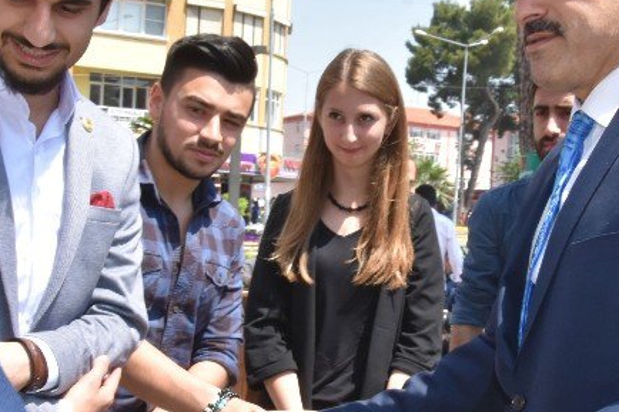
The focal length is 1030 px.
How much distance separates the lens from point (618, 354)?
181cm

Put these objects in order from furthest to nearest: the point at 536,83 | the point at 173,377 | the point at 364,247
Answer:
1. the point at 364,247
2. the point at 173,377
3. the point at 536,83

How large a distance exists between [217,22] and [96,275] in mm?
44632

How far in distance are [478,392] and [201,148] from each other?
4.35 ft

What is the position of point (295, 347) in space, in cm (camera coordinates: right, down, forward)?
(-5, 50, 367)

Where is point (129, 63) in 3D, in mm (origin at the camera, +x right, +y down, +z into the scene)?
(-7502, -5908, 44672)

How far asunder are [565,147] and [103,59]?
142 ft

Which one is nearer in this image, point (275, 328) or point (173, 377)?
point (173, 377)

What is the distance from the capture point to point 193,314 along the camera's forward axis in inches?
129

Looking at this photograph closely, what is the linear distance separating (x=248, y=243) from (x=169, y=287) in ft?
83.8

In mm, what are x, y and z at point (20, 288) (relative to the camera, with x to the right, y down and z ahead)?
(-615, 179, 2254)

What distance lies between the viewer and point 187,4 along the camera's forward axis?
4577 centimetres

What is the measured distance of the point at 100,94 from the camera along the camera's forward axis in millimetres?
45195

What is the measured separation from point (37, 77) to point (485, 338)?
1170mm

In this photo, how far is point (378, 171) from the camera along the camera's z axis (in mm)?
3755

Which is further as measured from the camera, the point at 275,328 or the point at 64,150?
the point at 275,328

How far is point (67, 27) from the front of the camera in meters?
2.39

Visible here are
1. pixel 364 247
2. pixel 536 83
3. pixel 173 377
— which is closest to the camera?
pixel 536 83

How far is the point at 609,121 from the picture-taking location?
2.01m

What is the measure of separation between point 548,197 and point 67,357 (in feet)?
3.57

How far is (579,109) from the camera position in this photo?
2128mm

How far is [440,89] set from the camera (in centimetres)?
7041
